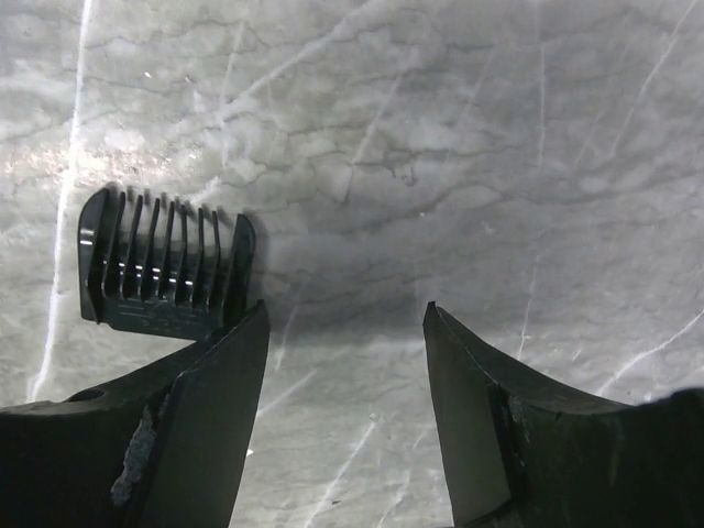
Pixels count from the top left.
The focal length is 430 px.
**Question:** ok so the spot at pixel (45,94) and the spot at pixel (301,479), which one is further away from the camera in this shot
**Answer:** The spot at pixel (301,479).

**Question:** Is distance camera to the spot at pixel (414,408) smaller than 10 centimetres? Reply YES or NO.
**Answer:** NO.

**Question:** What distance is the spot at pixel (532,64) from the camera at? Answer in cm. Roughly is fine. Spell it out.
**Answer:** Twelve centimetres.

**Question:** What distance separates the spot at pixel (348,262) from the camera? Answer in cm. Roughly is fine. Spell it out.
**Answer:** Fourteen centimetres.

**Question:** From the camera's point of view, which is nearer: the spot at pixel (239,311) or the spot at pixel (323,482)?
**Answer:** The spot at pixel (239,311).

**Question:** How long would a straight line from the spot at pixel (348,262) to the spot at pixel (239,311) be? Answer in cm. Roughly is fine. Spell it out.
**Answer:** Four centimetres.

